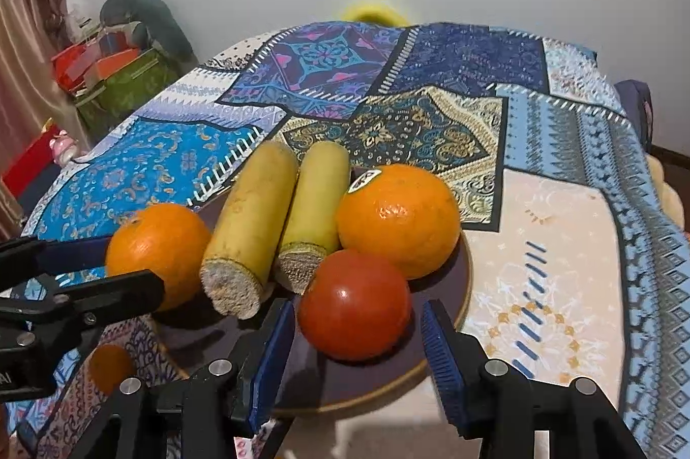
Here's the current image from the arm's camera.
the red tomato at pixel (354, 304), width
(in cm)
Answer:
4.4 centimetres
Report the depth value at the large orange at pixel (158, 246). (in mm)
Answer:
127 millimetres
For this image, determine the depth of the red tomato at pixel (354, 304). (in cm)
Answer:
11.7 centimetres
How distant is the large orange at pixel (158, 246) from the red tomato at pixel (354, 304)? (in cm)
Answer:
9.5 centimetres
